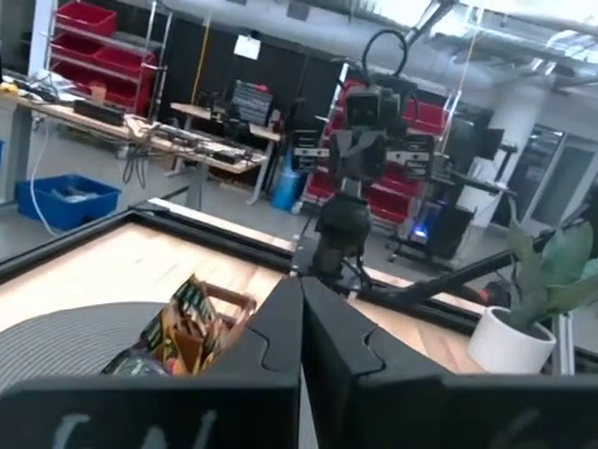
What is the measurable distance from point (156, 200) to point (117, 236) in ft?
0.744

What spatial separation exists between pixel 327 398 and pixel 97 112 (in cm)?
230.7

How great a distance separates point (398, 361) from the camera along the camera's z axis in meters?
0.064

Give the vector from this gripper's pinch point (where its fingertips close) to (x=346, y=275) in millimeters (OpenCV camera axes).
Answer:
(82, 68, 605)

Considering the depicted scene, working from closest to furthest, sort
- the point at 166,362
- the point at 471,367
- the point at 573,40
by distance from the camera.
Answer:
the point at 166,362, the point at 471,367, the point at 573,40

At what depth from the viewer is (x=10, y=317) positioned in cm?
37.7

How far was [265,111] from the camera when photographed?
15.267 ft

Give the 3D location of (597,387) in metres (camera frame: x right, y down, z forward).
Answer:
(0.025, 0.014, 0.036)

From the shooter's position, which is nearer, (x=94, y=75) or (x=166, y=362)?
(x=166, y=362)

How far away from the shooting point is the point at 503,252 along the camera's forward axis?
0.669 metres

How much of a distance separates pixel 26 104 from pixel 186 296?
2138mm

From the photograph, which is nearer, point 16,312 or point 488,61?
point 16,312

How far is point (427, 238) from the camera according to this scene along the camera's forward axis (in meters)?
4.075

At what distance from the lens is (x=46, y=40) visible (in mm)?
4330

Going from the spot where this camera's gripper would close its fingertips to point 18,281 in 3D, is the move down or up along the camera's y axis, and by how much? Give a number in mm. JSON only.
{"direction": "down", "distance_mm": 46}

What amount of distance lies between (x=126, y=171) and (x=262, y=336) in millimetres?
3771

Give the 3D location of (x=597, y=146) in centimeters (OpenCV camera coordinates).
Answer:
(313.4, -82.0, 451.7)

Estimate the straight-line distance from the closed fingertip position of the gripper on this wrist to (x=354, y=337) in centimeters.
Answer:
3.9

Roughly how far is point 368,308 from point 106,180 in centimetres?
314.2

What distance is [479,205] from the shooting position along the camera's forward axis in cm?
404.5

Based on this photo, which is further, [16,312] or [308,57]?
[308,57]

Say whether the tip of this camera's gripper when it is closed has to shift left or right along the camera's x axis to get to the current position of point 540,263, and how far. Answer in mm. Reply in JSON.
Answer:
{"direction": "right", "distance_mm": 328}

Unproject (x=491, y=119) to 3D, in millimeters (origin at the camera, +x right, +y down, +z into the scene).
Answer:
(2066, -1136, 4539)

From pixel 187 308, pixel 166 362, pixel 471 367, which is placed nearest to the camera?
pixel 166 362

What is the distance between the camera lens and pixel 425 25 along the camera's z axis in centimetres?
447.7

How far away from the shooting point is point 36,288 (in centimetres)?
43.4

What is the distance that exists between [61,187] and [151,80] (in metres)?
2.335
